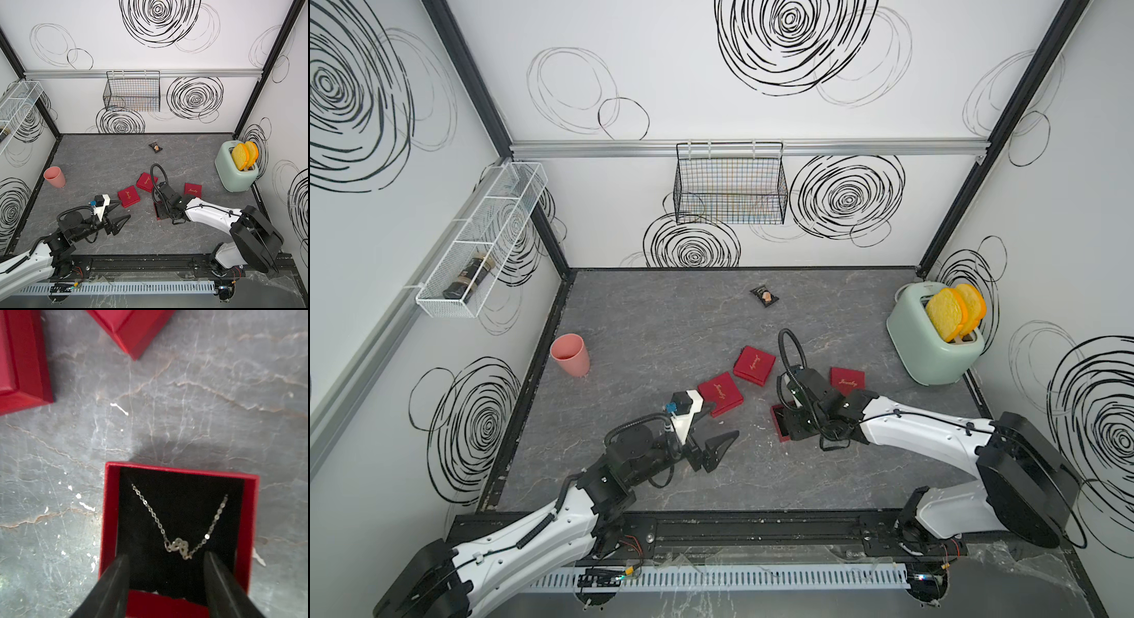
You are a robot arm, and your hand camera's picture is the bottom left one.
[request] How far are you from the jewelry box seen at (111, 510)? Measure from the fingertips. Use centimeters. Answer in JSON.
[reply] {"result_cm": 4.7}
